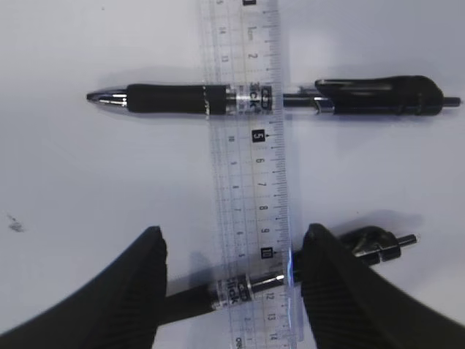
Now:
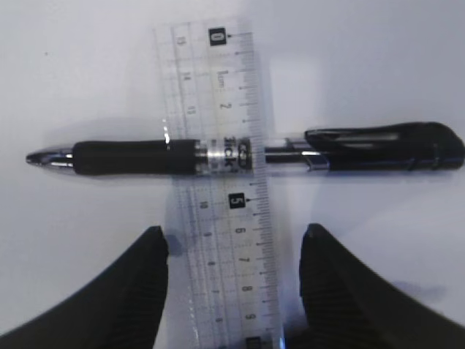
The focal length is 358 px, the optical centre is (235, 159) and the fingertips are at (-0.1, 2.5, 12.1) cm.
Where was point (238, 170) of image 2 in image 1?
[260, 110]
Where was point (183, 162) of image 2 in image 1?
[216, 104]
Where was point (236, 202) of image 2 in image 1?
[258, 137]
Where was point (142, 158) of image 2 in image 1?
[184, 98]
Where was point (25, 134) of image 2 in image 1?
[84, 77]
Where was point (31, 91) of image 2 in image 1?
[90, 41]
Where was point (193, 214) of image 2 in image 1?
[222, 146]
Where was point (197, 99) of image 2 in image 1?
[229, 49]
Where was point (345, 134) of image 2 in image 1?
[348, 85]
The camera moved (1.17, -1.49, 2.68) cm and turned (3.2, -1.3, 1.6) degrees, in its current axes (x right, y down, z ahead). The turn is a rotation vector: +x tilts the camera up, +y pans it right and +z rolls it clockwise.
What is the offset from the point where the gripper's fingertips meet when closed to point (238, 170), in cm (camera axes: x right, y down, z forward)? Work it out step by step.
In image 1: (260, 110)
Lens distortion: small
With the camera's turn undone = (260, 110) rotated by (-3.2, 1.3, -1.6) degrees = (267, 129)
Shift in y = 129 - 170 = -41 px
Pixels from centre = 129 - 159 = -30 px
Depth = (focal length × move down - pixels from centre × move ahead) / shift = (358 × (-1.49) - (-30) × 2.68) / (-41) = (-533.42 - (-80.4)) / (-41) = -453.02 / (-41) = 11.0 cm
Right of the camera = (x - centre x) × depth / focal length = (238 - 235) × 11.0 / 358 = 0.1 cm
Down from the camera = (y - centre y) × depth / focal length = (170 - 159) × 11.0 / 358 = 0.3 cm
Offset = (right, down, depth) - fingertips = (0.1, 0.3, 11.0) - (-0.1, 2.5, 12.1) = (0.2, -2.2, -1.1) cm
Would closing now pinch that exact spot? no
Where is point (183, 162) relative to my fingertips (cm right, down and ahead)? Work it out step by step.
In image 1: (216, 104)
Lens distortion: small
With the camera's turn undone = (216, 104) rotated by (-3.2, 1.3, -1.6) degrees = (223, 125)
Shift in x = 223 - 183 = 40 px
Pixels from centre = 223 - 235 = -12 px
Depth = (focal length × move right - pixels from centre × move ahead) / shift = (358 × 1.17 - (-12) × 2.68) / 40 = (418.86 - (-32.16)) / 40 = 451.02 / 40 = 11.3 cm
Right of the camera = (x - centre x) × depth / focal length = (183 - 235) × 11.3 / 358 = -1.6 cm
Down from the camera = (y - centre y) × depth / focal length = (162 - 159) × 11.3 / 358 = 0.1 cm
Offset = (right, down, depth) - fingertips = (-1.6, 0.1, 11.3) - (-0.1, 2.5, 12.1) = (-1.5, -2.4, -0.8) cm
Would closing now pinch that exact spot? no
